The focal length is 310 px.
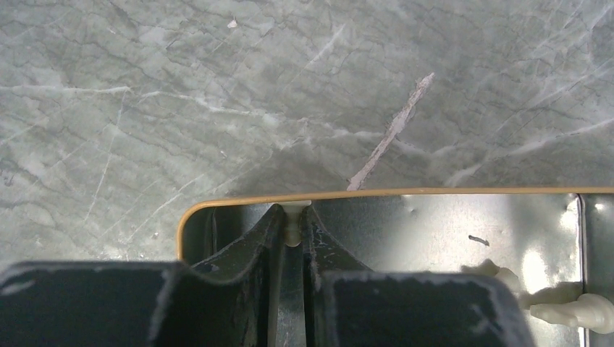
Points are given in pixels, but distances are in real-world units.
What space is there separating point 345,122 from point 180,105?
0.270ft

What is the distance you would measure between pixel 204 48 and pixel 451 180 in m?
0.141

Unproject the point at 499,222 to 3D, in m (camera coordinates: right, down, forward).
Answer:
(0.098, 0.024, 0.157)

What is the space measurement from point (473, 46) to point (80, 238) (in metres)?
0.221

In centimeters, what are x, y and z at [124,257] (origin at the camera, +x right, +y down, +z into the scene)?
(-9.0, 4.1, 15.3)

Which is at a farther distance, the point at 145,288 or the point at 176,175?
the point at 176,175

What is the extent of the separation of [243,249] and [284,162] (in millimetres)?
71

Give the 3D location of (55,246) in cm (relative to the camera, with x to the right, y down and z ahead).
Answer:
(-12.3, 3.5, 15.2)

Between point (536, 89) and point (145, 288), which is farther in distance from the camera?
point (536, 89)

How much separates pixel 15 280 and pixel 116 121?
141 millimetres

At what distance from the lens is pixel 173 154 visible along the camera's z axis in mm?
154

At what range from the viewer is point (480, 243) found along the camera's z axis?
15.7 cm

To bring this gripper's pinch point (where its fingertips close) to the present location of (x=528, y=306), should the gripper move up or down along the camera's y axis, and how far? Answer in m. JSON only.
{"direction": "down", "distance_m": 0.050}

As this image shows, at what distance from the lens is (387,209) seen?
6.10 inches

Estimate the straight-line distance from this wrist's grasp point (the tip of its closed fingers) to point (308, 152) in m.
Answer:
0.031

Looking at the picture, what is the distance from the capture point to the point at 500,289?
0.033 m

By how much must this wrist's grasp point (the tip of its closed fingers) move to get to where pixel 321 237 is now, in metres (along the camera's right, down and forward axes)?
(0.011, 0.003, -0.047)

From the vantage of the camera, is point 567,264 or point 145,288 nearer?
point 145,288

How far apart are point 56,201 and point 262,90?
116mm

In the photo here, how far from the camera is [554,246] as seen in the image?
15.8 centimetres

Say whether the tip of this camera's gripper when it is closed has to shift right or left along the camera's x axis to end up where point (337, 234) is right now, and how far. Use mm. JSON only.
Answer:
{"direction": "right", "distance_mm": 21}

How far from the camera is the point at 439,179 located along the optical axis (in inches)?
6.28

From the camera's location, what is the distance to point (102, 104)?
0.153 metres

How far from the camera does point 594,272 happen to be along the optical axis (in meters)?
0.157

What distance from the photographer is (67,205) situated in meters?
0.152
